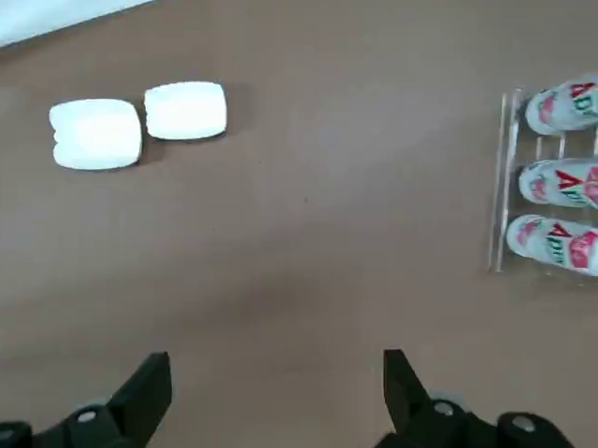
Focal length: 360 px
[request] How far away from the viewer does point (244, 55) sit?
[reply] 59.6 cm.
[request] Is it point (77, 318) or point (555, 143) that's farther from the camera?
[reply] Point (77, 318).
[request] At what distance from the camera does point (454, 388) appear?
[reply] 63.7 cm.
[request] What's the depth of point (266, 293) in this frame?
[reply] 64.1 cm.
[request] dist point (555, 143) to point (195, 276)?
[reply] 64.2 cm.
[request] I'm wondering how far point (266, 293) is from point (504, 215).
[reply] 42.1 cm.
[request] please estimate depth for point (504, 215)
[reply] 59.3 cm.
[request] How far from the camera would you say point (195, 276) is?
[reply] 64.7 cm.
